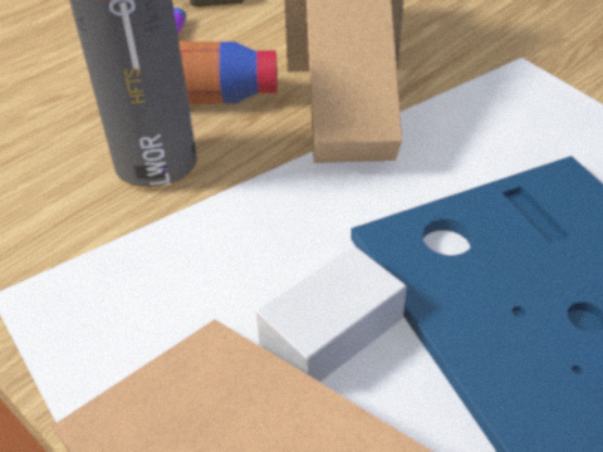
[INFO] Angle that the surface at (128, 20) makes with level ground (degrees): 90
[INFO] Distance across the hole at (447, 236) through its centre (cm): 2.9
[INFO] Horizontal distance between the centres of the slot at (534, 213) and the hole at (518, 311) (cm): 7.8
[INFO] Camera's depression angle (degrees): 44
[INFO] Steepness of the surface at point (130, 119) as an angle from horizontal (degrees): 90
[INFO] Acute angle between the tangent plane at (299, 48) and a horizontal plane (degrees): 90
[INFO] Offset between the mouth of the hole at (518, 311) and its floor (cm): 0.3
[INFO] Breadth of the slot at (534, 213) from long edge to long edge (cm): 1.4
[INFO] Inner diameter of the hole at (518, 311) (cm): 0.7
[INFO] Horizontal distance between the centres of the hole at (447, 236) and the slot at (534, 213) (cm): 5.7
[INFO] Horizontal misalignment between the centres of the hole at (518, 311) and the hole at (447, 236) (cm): 6.2
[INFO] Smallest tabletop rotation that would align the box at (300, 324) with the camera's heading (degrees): 51
